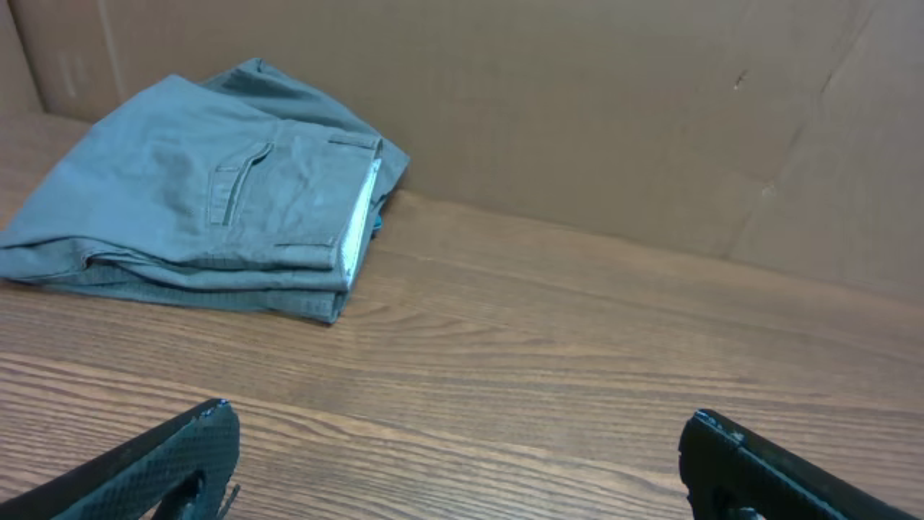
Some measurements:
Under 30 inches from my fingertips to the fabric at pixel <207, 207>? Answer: Yes.
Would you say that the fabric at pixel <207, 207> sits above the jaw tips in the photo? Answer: Yes.
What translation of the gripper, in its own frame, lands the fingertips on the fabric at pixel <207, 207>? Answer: Left: 8.2 inches, down: 2.2 inches, forward: 11.3 inches.
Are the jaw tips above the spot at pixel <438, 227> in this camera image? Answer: No.
